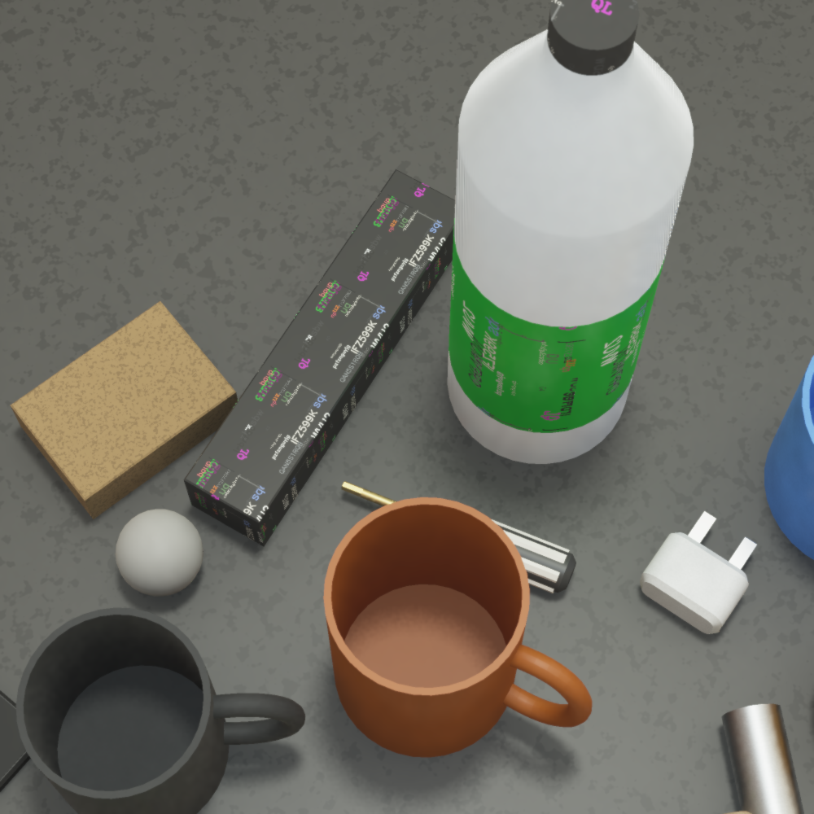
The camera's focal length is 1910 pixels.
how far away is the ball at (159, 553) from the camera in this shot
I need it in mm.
855 mm.

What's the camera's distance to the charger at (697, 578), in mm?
865 mm.

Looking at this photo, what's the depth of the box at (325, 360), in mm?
894 mm.

